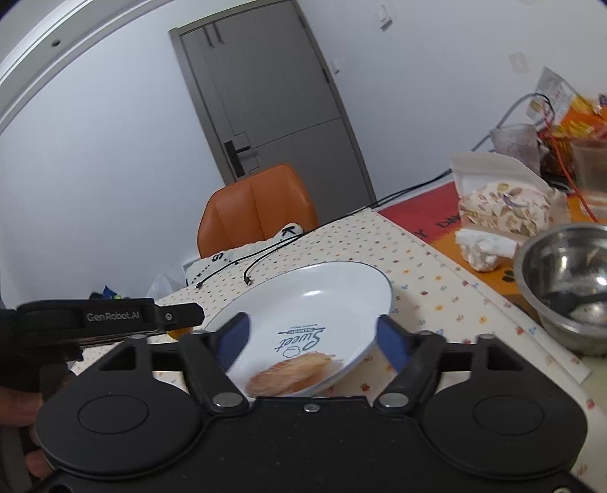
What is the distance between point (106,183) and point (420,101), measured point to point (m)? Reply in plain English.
The direct distance between point (106,183) and point (420,101) works out to 1.889 metres.
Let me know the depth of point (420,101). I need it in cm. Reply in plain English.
From where the picture was taken, point (420,101) is about 92.9 centimetres away.
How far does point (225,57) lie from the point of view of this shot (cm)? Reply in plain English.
The camera sees point (225,57) at a depth of 143.1 centimetres.
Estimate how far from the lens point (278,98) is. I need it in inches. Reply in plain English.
The estimated depth of point (278,98) from the camera is 62.2 inches.
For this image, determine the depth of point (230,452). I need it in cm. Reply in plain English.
In this image, the depth of point (230,452) is roughly 4.0 centimetres.
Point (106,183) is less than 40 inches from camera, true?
No
